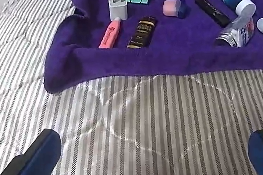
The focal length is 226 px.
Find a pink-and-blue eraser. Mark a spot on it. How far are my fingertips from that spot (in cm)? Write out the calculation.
Where the fingertips would meet: pixel (154, 125), depth ~ 13.1 cm
Pink-and-blue eraser: pixel (174, 8), depth ~ 34.7 cm
Forward = object depth - fingertip depth = 34.7 - 13.1 = 21.6 cm
Right of the fingertips ~ 3.1 cm
Down from the fingertips ~ -12.8 cm
Distance = sqrt(forward**2 + right**2 + down**2) = sqrt(21.6**2 + 3.1**2 + (-12.8)**2) = 25.3 cm
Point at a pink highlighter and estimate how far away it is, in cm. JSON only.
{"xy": [110, 33], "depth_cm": 30.6}
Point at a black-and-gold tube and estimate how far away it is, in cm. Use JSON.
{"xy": [142, 31], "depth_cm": 31.5}
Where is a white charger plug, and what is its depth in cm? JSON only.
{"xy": [117, 7], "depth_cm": 32.7}
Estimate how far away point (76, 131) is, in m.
0.225
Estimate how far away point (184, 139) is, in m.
0.226
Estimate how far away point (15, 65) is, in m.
0.280
